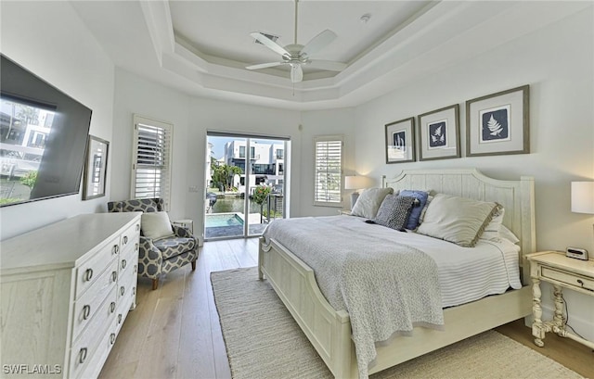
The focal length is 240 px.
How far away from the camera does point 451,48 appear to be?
2844 mm

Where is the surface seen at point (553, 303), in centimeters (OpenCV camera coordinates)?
(239, 106, 223)

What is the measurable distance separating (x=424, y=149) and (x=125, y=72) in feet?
14.9

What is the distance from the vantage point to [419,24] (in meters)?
2.76

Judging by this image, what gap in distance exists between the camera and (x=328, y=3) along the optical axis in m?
2.73

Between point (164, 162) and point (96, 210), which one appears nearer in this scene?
point (96, 210)

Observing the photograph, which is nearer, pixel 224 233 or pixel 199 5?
pixel 199 5

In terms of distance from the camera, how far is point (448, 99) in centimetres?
326

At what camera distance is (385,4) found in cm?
273

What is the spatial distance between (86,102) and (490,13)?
413 centimetres

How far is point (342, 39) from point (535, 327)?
390 centimetres

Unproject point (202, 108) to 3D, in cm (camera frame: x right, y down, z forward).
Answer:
(-184, -158, 468)

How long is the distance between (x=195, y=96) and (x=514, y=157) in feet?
16.3

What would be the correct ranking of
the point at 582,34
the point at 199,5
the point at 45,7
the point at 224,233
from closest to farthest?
the point at 45,7, the point at 582,34, the point at 199,5, the point at 224,233

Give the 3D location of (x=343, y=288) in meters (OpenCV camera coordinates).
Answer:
(0.30, 0.63, 1.52)

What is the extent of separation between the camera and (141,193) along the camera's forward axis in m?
3.85

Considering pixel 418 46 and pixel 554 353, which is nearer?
pixel 554 353

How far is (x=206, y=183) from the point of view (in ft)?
16.0

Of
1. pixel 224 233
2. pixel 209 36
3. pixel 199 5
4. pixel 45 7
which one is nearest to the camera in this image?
pixel 45 7

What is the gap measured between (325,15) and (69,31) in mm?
2611

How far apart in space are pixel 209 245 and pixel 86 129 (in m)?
3.10

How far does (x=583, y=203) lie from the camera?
6.19 ft

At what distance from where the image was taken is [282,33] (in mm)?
3338
